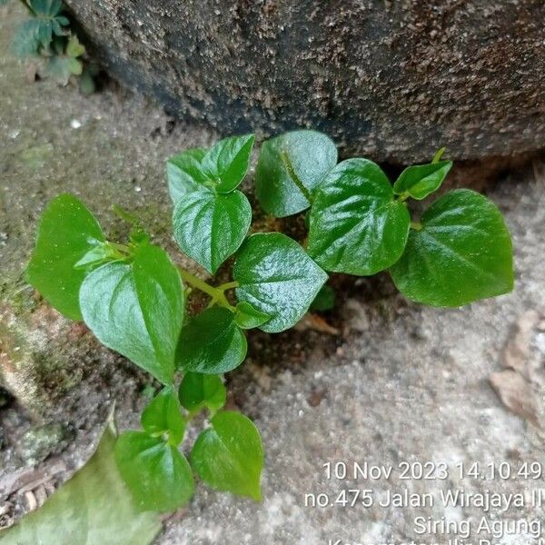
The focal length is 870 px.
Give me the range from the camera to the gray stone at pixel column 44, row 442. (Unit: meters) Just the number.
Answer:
0.206
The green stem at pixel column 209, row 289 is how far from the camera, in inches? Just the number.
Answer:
7.6
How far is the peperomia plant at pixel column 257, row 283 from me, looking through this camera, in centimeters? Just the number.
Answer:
18.6
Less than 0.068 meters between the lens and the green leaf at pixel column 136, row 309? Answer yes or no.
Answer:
No.
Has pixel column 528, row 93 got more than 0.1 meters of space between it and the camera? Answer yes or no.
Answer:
Yes.
